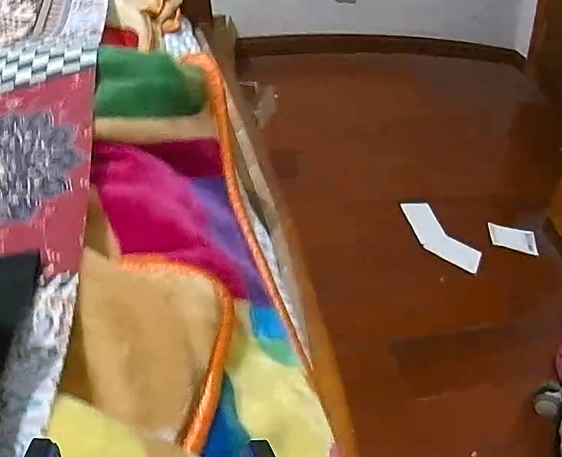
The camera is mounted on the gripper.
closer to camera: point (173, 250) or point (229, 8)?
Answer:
Point (173, 250)
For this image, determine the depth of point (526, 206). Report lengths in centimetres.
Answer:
115.1 centimeters
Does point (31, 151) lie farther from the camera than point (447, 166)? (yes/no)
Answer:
No
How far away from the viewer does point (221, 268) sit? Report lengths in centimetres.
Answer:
30.2 centimeters
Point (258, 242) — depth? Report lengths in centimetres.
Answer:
39.8 centimeters
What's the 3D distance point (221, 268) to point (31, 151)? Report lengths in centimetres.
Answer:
15.5 centimeters
